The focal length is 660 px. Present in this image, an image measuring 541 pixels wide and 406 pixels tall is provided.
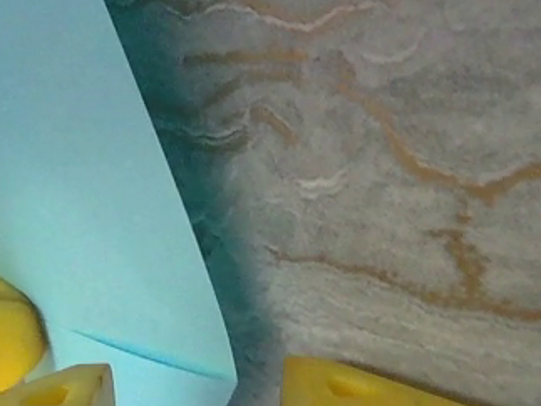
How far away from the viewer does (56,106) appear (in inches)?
4.60

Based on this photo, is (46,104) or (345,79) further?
(46,104)

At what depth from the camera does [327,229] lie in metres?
0.093

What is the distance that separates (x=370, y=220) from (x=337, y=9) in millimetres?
28

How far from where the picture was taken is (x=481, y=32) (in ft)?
0.234

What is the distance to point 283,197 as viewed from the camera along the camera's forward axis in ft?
0.316

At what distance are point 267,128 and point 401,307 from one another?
0.030 meters

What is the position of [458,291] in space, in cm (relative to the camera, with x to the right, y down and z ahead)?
(2.2, 1.0, 8.4)

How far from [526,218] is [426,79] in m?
0.019

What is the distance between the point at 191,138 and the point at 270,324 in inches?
1.27

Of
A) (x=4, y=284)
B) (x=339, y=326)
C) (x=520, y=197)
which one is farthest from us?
(x=4, y=284)

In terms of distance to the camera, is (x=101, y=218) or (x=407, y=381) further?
(x=101, y=218)

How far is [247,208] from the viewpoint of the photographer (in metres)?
0.102

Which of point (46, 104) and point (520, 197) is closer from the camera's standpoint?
point (520, 197)

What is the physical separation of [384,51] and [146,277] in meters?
0.062

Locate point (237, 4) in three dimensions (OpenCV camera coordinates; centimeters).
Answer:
(-0.5, -2.8, 9.0)

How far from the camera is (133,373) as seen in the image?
131mm

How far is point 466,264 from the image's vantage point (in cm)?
8.2

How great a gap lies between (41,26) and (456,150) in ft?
0.245

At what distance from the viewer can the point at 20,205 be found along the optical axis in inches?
5.50

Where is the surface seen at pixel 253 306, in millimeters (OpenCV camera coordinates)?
(-3, 16, 108)

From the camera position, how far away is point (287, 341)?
0.106 metres

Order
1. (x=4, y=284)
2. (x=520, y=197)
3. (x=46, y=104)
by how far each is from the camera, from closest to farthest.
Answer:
1. (x=520, y=197)
2. (x=46, y=104)
3. (x=4, y=284)
